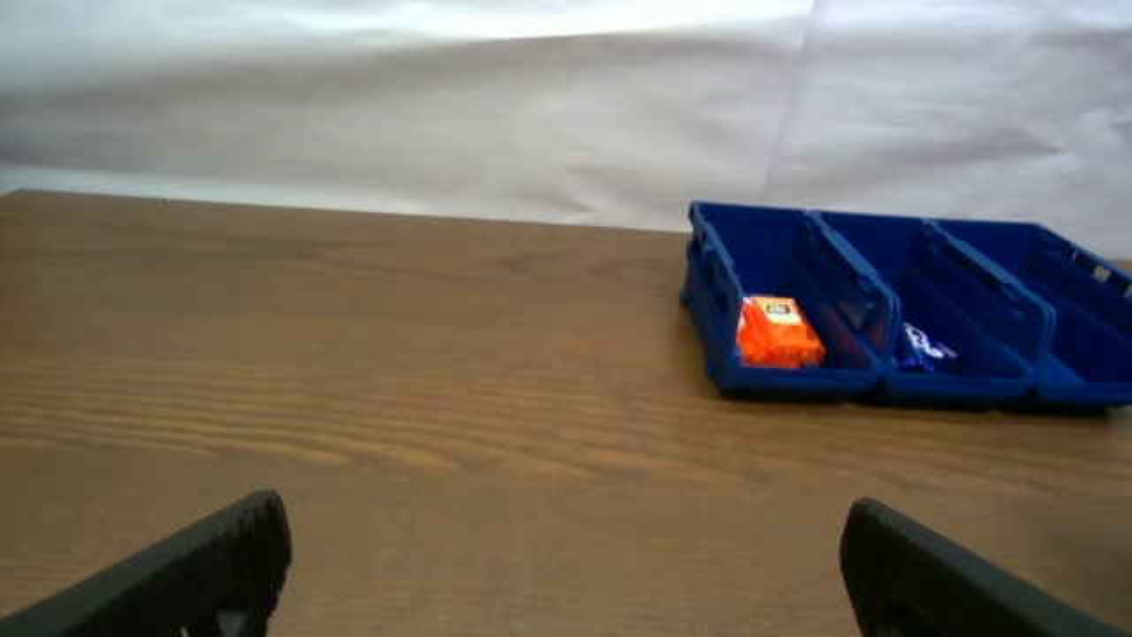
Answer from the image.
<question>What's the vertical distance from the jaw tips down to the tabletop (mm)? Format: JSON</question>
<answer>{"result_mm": 160}</answer>
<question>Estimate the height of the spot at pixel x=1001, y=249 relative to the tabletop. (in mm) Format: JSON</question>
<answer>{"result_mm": 63}</answer>
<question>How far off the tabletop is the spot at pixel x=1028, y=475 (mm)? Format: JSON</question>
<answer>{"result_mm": 0}</answer>
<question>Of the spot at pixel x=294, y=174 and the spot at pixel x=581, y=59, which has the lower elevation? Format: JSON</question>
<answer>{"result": "spot at pixel x=294, y=174"}</answer>
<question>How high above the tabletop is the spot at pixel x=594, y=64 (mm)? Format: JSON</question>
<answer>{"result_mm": 160}</answer>
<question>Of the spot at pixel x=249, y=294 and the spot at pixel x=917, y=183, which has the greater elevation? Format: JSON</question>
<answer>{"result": "spot at pixel x=917, y=183"}</answer>
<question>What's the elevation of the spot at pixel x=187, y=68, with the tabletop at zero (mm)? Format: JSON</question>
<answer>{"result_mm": 130}</answer>
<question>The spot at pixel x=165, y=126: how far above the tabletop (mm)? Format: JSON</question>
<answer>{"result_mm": 76}</answer>
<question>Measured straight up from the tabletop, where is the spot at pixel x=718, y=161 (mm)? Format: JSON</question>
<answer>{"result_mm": 81}</answer>
